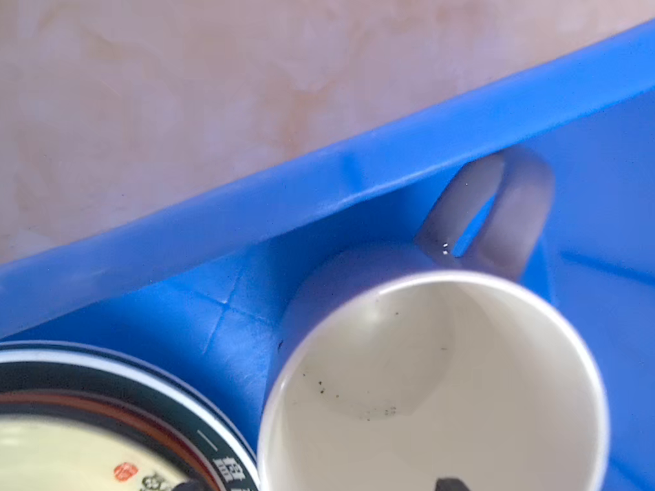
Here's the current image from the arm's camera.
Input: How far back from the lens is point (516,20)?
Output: About 18.8 centimeters.
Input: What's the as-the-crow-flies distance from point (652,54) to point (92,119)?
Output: roughly 17.6 centimeters
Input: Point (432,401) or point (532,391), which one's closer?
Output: Point (532,391) is nearer.
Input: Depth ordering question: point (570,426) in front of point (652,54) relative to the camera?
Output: No.
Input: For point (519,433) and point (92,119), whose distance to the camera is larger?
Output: The more distant is point (92,119).
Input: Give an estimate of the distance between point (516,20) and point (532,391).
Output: Looks like 14.0 centimeters.
